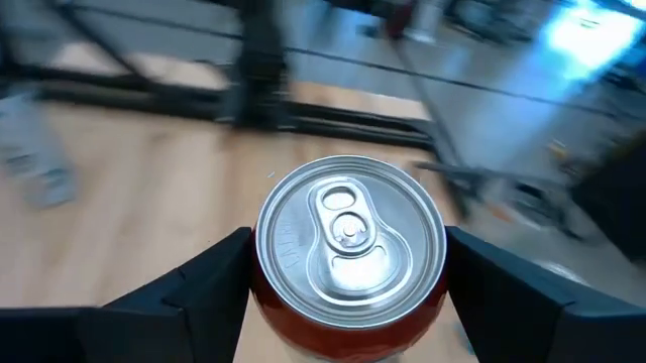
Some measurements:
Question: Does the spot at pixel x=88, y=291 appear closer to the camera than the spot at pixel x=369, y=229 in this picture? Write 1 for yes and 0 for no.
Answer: 0

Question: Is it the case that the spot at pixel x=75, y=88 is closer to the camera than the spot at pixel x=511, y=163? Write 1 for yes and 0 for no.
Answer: 1

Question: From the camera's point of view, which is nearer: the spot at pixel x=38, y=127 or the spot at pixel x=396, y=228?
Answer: the spot at pixel x=396, y=228

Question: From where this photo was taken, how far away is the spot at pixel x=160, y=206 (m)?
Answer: 0.445 m

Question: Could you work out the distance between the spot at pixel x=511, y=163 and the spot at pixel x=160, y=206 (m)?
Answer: 2.426 m

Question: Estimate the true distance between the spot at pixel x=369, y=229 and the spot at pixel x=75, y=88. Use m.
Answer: 0.621 m

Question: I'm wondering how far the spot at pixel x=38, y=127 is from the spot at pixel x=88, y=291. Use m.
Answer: 0.183 m

